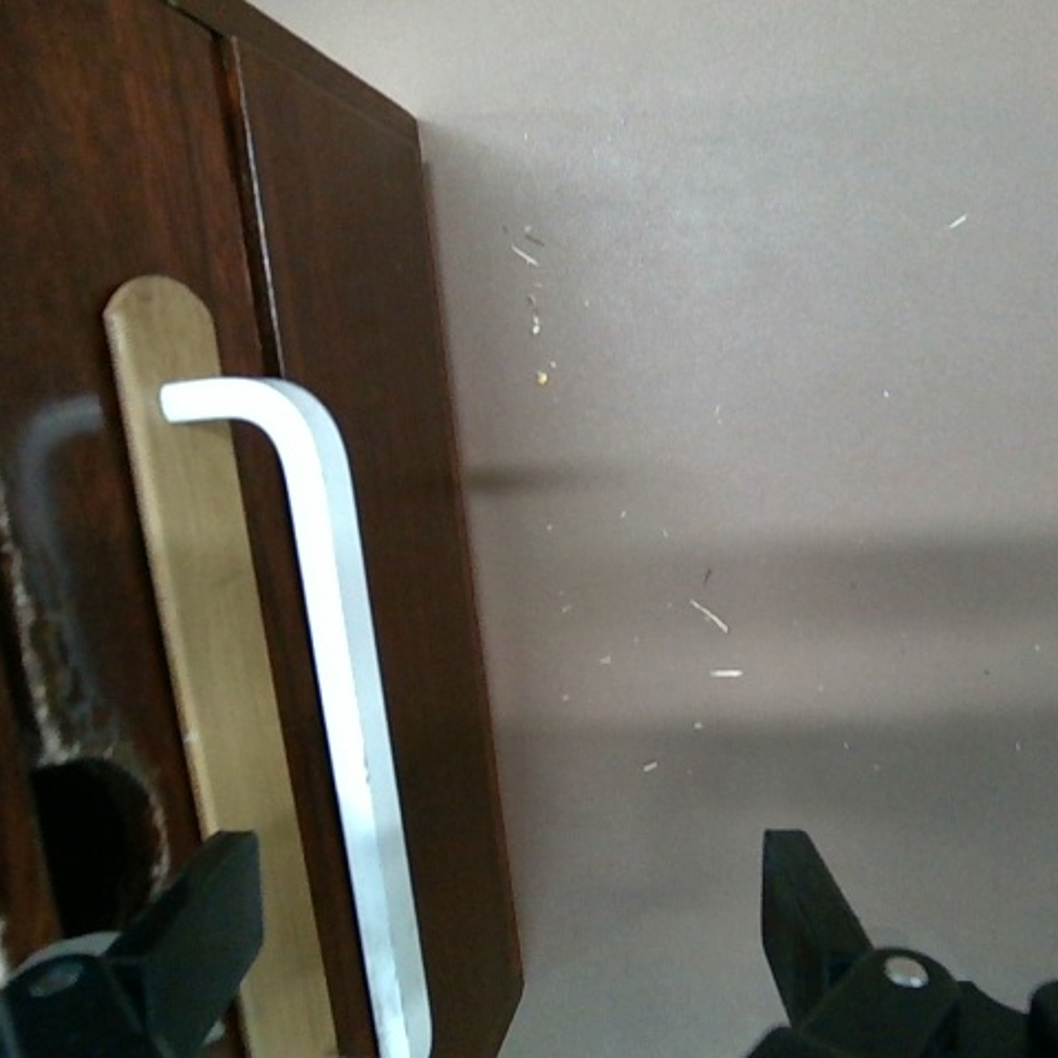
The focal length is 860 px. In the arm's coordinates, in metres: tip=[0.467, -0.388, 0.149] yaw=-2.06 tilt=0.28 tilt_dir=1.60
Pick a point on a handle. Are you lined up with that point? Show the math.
Handle: at (351, 730)
Spot straight below the gripper: (642, 613)
Gap right in the picture ≈ -0.032 m
Gap up in the picture ≈ 0.025 m, ignoring height (the point only appears below the landing spot because of the viewpoint)
Picture right, in the arm's axes = (cos(yaw), sin(yaw)) = (cos(-2.06), sin(-2.06)) = (-0.470, -0.883)
Picture up, in the arm's axes = (-sin(yaw), cos(yaw)) = (0.883, -0.470)
Move = gap right * picture right + gap up * picture up = -0.032 * (-0.470, -0.883) + 0.025 * (0.883, -0.470) = (0.037, 0.017) m
Target = tip + move = (0.467, -0.388) + (0.037, 0.017) = (0.504, -0.371) m
Distance to move = sqrt(0.037^2 + 0.017^2) = 0.041 m
Lined up (within 0.02 m)? 0.041 >= 0.02, so no
